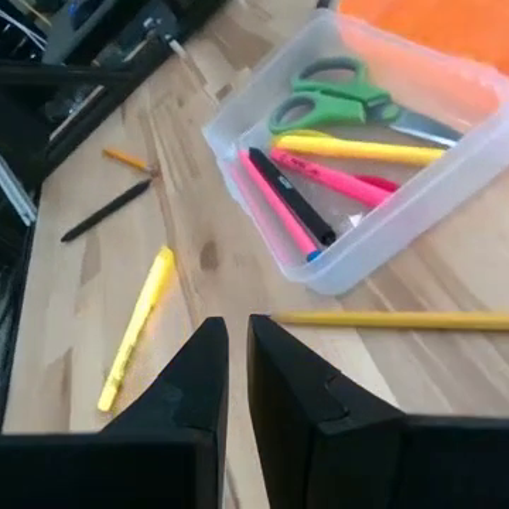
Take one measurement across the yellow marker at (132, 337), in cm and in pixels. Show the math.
Physical span ≈ 13.4 cm
Edge pixels: (102, 411), (169, 249)
Span in pixels = √((169 - 102)² + (411 - 249)²) = 175 px
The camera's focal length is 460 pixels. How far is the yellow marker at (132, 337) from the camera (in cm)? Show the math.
Distance from the camera = focal length × physical span / span in pixels = 460 × 13.4 / 175 = 35.2 cm
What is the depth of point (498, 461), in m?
0.035
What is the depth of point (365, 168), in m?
0.277
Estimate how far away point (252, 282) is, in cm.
29.9
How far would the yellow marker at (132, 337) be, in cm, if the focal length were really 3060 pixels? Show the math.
Distance from the camera = focal length × physical span / span in pixels = 3060 × 13.4 / 175 = 234.3 cm
